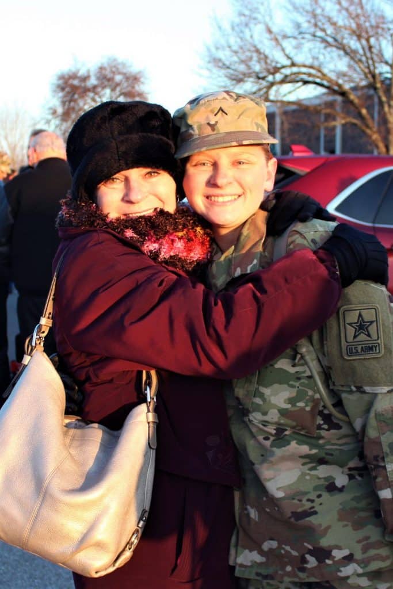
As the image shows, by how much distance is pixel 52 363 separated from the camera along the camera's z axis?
1.72m

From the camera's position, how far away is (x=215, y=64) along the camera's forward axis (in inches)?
797

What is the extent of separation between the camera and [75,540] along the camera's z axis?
1.44 m

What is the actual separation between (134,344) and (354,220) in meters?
3.39

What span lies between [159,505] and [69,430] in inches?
11.8

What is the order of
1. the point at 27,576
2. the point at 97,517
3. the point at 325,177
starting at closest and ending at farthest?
the point at 97,517 → the point at 27,576 → the point at 325,177

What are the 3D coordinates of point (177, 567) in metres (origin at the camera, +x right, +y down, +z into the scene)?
(-0.05, 0.67, 1.66)

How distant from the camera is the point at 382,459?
1.48 meters

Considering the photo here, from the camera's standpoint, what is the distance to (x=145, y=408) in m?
1.63

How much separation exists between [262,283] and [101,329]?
1.30ft

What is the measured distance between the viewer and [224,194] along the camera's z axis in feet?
5.96

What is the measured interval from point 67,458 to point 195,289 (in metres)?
0.49

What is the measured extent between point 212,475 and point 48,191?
3893 mm

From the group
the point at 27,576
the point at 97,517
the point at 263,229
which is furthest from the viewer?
the point at 27,576

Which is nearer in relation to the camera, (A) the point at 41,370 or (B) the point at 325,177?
(A) the point at 41,370

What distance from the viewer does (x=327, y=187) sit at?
475 cm

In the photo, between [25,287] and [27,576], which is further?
[25,287]

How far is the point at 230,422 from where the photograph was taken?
1.71m

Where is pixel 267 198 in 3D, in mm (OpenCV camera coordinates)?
(203, -277, 1930)

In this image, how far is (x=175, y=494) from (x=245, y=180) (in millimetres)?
842

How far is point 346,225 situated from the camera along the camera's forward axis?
1756 mm

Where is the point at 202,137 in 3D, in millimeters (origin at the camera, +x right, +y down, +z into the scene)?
(17, -415, 1777)

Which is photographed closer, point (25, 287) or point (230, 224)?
point (230, 224)
